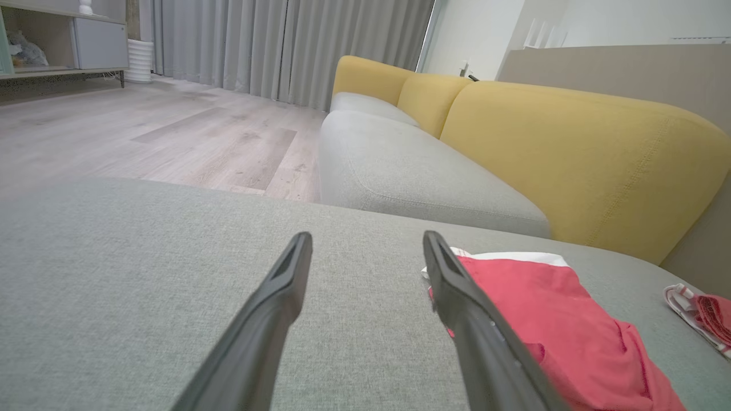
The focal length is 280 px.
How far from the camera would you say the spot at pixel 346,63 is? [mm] Approx. 2659 millimetres
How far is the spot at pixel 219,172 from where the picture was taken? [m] Approx. 1.265 metres
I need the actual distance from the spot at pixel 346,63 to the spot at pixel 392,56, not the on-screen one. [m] Approx. 0.962 metres
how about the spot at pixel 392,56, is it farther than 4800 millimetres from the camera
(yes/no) No
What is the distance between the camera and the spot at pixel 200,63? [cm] Approx. 312.5 centimetres
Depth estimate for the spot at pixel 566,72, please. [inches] Approx. 47.2 inches
